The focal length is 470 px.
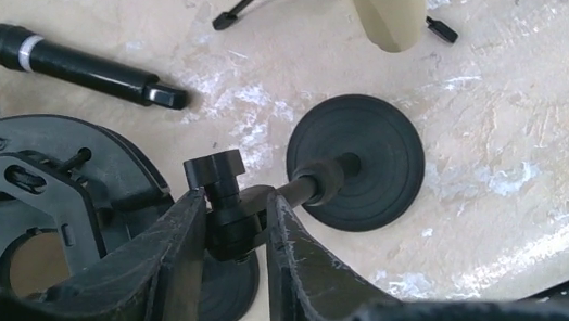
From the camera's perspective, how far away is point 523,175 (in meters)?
0.353

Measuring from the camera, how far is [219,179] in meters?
0.153

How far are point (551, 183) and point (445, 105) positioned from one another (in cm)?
9.2

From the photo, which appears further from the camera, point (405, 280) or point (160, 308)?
point (405, 280)

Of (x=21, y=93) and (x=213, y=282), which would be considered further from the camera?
(x=21, y=93)

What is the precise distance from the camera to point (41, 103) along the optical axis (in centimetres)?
47.5

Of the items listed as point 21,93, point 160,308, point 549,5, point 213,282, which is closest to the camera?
point 160,308

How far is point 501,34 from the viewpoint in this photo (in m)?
0.351

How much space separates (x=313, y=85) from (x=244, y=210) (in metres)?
0.256

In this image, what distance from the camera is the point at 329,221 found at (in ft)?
1.270

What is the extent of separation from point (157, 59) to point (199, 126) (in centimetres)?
7.8

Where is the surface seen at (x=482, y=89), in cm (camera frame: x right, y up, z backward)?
(15.0, 5.4, -35.7)

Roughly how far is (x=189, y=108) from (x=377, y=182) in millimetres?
182

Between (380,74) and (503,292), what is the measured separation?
0.189 metres

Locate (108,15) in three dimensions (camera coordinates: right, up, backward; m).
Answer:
(-0.177, 0.144, -0.447)

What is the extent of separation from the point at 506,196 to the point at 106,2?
40.0 cm

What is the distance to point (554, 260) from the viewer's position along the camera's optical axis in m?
0.350

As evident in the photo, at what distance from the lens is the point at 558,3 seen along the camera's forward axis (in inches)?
13.37

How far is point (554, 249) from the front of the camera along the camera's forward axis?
350 millimetres

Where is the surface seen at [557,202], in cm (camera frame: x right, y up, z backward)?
(19.7, -3.0, -34.8)

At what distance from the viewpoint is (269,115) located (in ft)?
1.331

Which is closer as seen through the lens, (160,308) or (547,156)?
(160,308)

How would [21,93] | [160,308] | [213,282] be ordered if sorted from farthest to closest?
[21,93] → [213,282] → [160,308]
